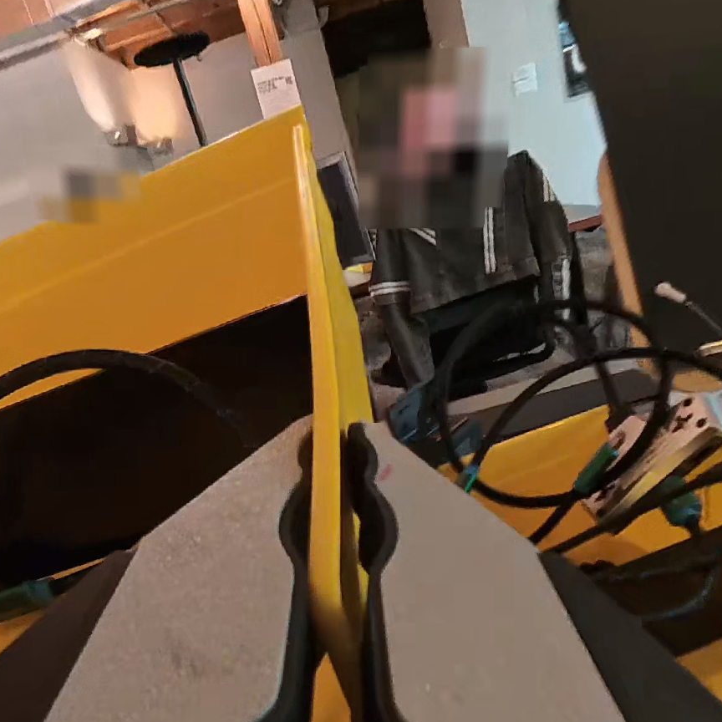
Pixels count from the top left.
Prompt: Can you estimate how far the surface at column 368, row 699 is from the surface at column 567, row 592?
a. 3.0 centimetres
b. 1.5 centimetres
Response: a

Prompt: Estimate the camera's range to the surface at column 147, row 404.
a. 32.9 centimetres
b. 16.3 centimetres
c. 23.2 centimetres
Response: c

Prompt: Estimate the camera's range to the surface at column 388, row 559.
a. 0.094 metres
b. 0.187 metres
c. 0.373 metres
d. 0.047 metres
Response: a

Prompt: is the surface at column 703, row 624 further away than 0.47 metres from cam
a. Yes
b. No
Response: b

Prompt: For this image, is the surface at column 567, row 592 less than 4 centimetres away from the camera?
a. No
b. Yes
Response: a

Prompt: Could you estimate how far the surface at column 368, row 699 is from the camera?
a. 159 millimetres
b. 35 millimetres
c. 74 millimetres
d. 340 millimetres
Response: c

